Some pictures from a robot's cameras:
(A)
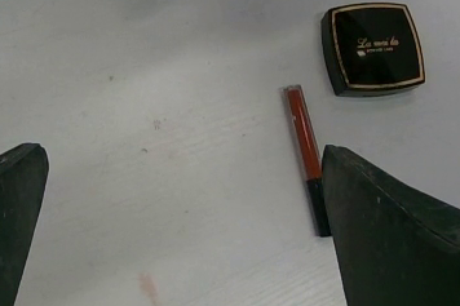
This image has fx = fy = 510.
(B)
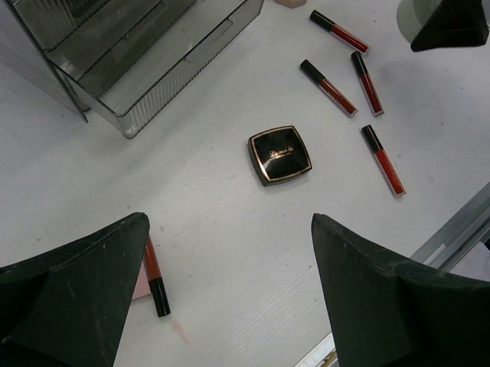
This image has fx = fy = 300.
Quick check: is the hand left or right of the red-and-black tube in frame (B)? Left.
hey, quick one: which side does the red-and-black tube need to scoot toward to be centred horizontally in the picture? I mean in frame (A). Left.
